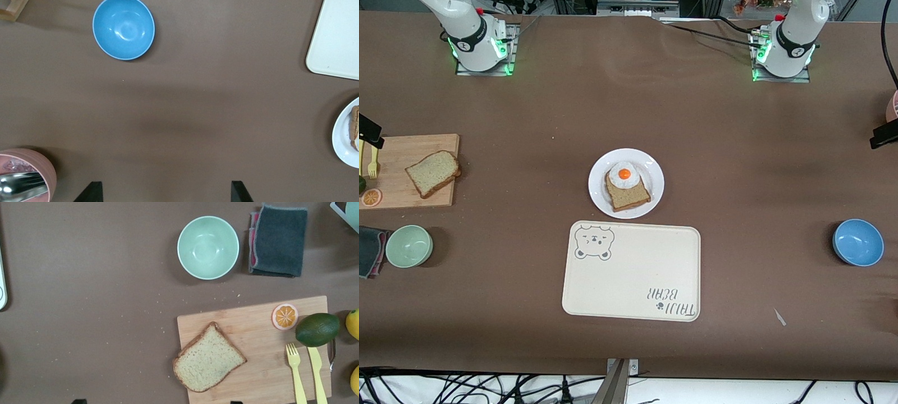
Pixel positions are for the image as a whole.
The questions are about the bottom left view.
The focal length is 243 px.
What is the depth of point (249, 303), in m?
0.54
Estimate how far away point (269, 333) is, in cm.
53.3
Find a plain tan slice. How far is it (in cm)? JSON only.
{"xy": [209, 366], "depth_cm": 52.8}
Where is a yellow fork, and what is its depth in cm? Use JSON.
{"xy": [296, 379], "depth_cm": 54.5}
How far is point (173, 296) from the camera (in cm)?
53.5
